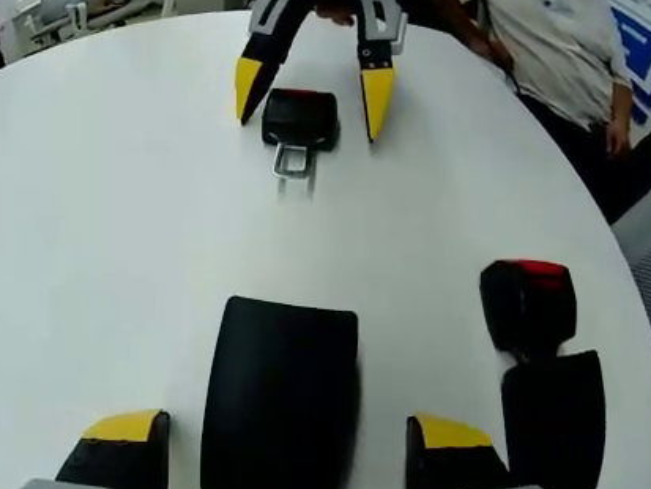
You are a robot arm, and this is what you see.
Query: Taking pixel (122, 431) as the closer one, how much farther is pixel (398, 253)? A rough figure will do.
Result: About 105 mm.
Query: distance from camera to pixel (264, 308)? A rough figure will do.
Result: It's 121 mm away.
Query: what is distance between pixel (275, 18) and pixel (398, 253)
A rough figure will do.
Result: Close to 186 mm.
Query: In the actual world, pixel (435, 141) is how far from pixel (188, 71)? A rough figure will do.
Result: Best guess: 256 mm.
